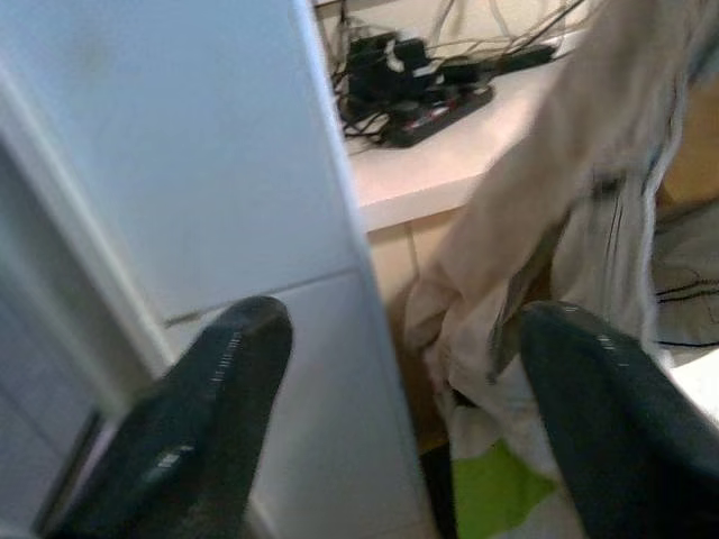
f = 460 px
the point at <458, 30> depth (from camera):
851 mm
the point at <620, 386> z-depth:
67 mm
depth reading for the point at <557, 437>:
80 mm
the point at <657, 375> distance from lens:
68 mm
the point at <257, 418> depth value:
79 mm
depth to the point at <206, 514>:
64 mm
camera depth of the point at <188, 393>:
64 mm
